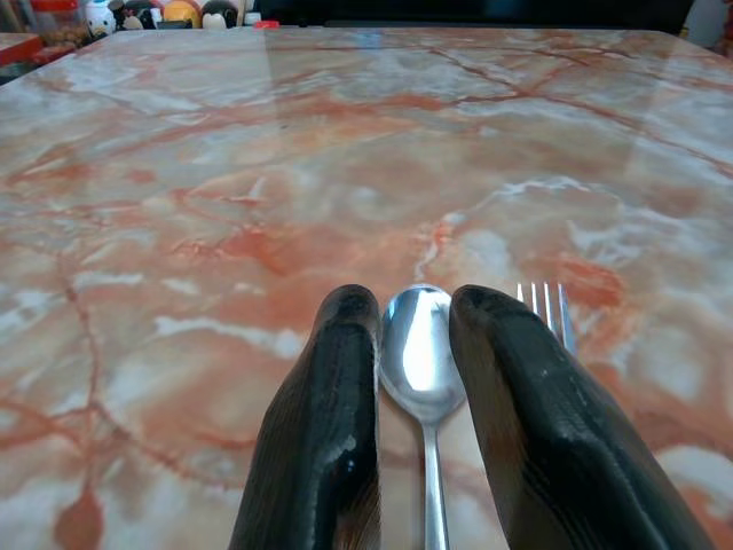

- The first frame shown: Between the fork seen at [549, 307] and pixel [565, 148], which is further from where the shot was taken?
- pixel [565, 148]
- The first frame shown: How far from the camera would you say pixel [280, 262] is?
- ~9.3 inches
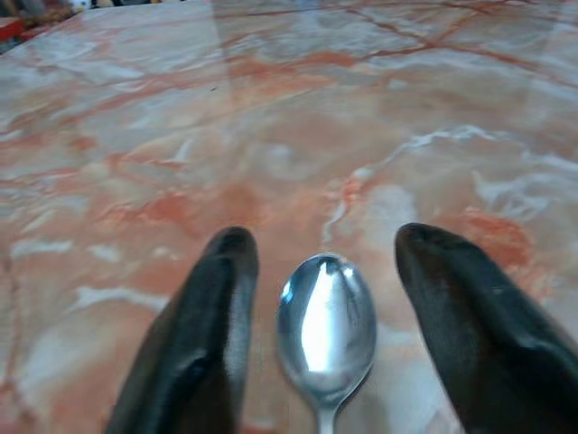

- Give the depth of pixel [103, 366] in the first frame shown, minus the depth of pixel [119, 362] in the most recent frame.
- 1.6 inches
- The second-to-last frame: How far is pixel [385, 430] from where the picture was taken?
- ~6.3 inches
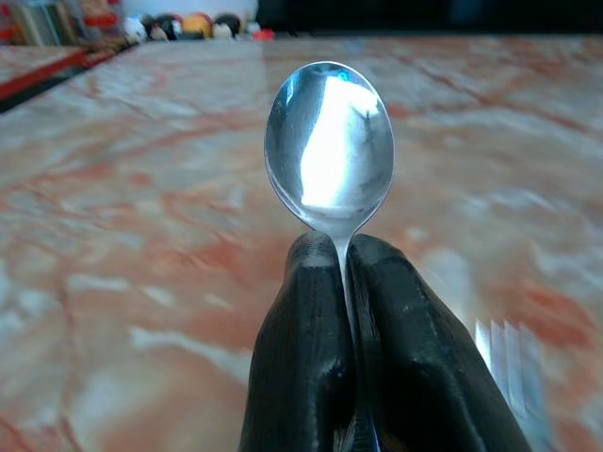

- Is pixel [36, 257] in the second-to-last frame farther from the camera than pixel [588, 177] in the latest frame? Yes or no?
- no
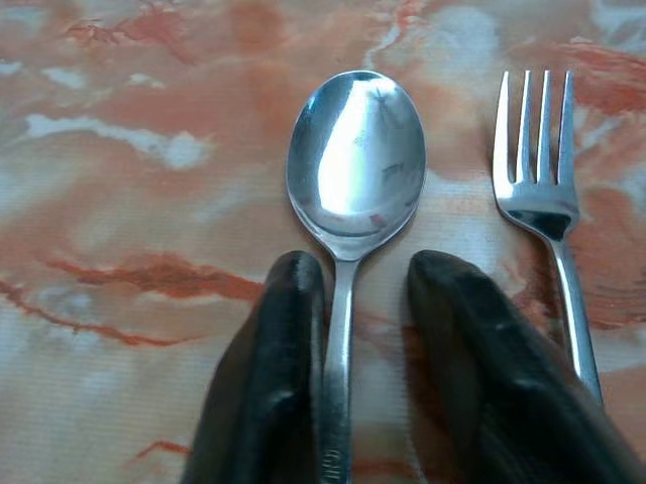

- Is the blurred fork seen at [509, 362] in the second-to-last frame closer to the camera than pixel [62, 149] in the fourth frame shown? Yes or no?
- no
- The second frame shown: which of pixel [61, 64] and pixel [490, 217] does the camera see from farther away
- pixel [61, 64]
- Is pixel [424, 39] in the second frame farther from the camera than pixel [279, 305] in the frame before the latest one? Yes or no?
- yes
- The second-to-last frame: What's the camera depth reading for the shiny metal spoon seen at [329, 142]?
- ~4.6 inches
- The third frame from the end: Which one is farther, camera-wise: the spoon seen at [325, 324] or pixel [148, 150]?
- pixel [148, 150]
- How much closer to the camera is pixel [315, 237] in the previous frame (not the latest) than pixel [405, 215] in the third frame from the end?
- 4.0 inches
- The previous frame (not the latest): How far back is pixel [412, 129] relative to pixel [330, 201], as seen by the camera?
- ~9.4 inches
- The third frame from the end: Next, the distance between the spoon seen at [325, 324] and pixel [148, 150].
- ~7.7 inches
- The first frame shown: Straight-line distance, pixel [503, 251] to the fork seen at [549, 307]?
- ~1.8 inches
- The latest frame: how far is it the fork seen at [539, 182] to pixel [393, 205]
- ~1.7 inches
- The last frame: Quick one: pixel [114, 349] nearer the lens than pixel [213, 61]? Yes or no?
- yes
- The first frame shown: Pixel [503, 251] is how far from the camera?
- ~9.5 inches
